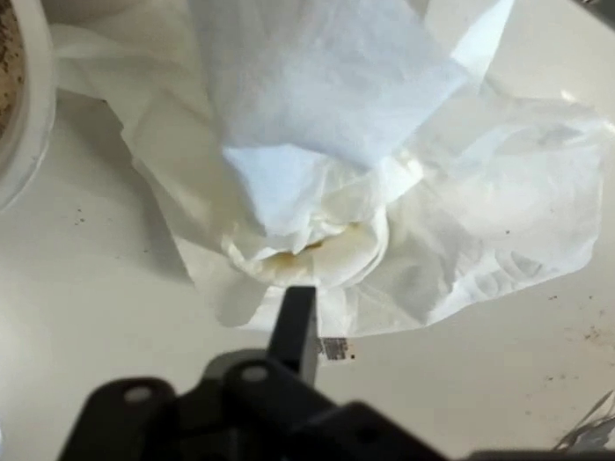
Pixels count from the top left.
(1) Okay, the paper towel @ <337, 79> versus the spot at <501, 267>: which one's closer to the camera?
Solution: The paper towel @ <337, 79>.
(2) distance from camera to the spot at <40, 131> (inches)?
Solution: Close to 8.9 inches.
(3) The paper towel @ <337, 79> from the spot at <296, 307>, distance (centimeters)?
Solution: Close to 6.6 centimeters.
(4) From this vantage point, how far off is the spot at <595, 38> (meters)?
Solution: Its depth is about 0.254 meters.
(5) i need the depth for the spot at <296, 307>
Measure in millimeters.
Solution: Roughly 144 millimeters.
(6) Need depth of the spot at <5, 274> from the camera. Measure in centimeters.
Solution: The depth is 34.0 centimeters.
